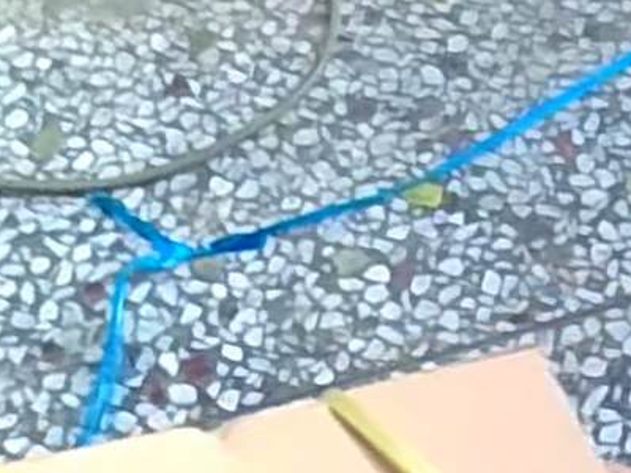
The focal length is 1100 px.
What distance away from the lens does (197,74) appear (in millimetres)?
975

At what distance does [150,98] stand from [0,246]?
17.6cm

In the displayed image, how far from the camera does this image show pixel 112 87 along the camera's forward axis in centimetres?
97.4

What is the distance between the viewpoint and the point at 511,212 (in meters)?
0.881

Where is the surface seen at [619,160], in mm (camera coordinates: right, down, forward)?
(253, -64, 898)

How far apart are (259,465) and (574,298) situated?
384 mm

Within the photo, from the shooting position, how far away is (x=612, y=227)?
864 mm

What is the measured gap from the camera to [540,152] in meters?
0.909

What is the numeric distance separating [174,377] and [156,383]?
0.013m

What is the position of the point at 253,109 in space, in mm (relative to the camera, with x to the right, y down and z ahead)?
(-52, -108, 954)

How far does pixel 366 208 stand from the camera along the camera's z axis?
0.889m

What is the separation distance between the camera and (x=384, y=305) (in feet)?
2.765

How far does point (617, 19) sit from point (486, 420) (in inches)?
21.58

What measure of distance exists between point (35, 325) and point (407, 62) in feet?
1.252

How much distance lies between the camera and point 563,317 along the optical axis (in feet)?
2.697

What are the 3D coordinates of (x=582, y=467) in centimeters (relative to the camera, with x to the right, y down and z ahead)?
(13.5, 11.7, 54.8)

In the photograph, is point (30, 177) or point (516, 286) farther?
point (30, 177)

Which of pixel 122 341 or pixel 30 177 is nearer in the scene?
pixel 122 341

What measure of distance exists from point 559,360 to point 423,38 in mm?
335

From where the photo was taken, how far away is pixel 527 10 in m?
0.998
